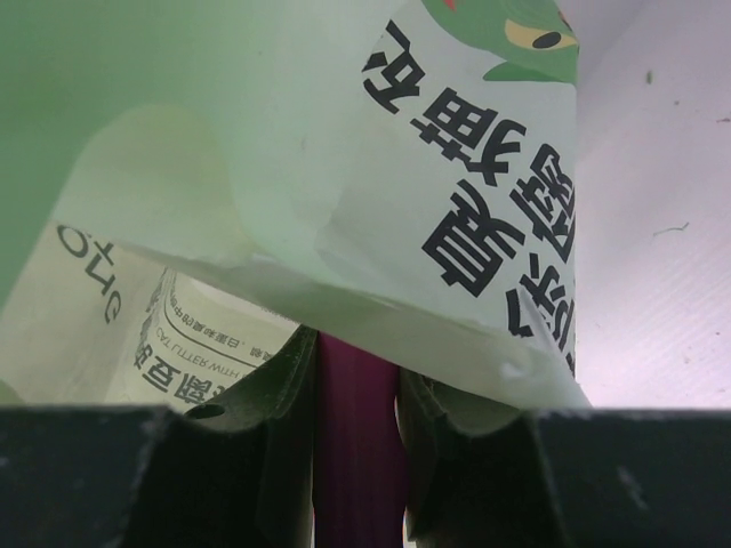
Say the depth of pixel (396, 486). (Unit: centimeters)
Approx. 10.0 cm.
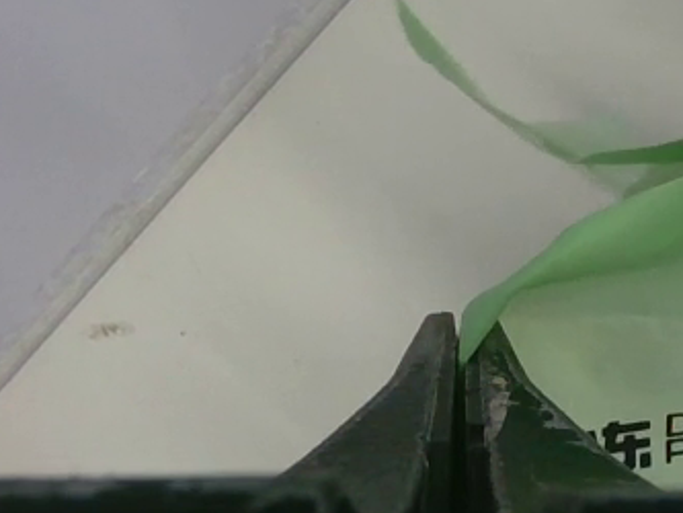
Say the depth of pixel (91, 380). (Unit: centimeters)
Approx. 53.4 cm.
